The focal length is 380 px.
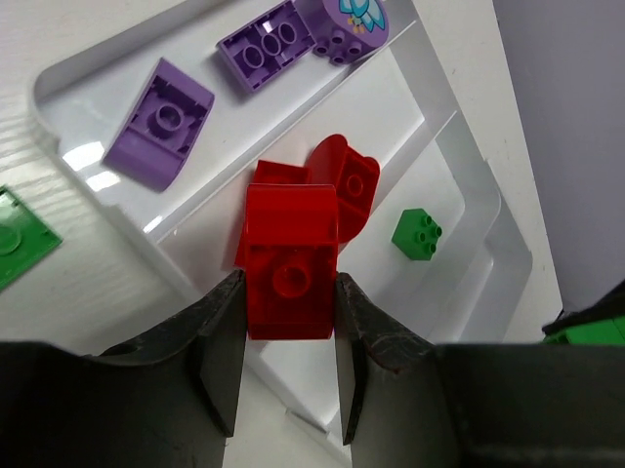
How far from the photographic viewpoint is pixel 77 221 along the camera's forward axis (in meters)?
0.183

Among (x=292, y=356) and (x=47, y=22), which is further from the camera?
(x=292, y=356)

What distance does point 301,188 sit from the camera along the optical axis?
0.132m

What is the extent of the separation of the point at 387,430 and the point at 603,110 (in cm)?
56.7

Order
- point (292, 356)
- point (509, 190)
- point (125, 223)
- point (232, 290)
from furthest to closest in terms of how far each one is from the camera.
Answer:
point (509, 190), point (292, 356), point (125, 223), point (232, 290)

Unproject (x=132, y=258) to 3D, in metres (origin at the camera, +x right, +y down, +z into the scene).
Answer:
(-0.089, 0.011, 0.198)

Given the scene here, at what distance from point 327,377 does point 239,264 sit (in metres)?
0.110

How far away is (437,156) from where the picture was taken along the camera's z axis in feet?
1.168

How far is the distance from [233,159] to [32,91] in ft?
0.349

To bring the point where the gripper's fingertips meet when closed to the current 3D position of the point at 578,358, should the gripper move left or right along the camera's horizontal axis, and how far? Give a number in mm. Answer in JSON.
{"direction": "right", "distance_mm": 29}

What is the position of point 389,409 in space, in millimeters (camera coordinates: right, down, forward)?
(12, 24, 53)

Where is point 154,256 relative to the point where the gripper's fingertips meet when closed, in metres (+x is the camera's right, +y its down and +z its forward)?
(-0.066, -0.008, 0.033)

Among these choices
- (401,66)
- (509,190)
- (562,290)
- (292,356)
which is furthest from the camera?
(562,290)

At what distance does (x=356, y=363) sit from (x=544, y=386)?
5.0 centimetres

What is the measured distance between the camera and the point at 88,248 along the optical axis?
0.185 m

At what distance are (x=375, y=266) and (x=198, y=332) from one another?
9.09 inches

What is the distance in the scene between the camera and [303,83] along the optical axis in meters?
0.264

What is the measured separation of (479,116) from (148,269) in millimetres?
375

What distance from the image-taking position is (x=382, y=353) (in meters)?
0.071

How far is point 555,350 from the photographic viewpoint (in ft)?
0.110

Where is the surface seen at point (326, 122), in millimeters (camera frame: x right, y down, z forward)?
(15, -83, 275)

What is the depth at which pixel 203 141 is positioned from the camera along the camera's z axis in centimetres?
21.9

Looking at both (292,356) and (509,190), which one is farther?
(509,190)

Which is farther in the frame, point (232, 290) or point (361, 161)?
point (361, 161)

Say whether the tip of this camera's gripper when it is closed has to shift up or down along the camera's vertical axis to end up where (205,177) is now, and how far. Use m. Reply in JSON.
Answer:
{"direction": "up", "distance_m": 0.051}

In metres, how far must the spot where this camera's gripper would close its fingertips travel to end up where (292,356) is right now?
0.121

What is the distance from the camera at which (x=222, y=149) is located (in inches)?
8.91
